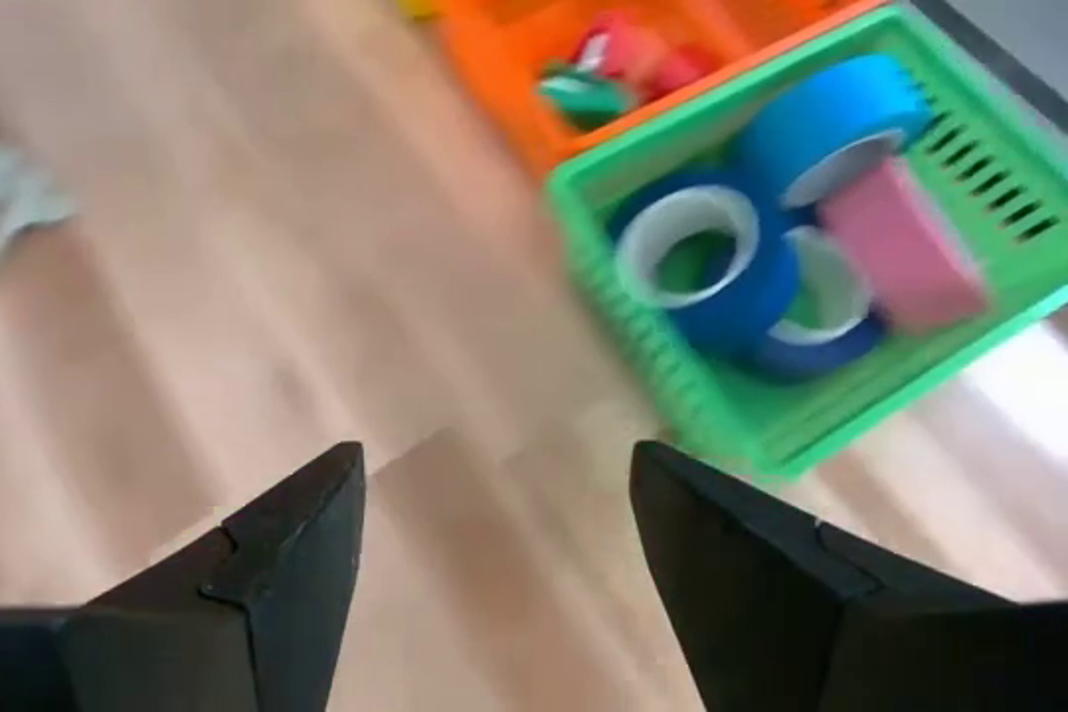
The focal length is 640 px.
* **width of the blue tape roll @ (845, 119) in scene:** 0.04 m
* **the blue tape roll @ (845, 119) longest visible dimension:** 0.06 m
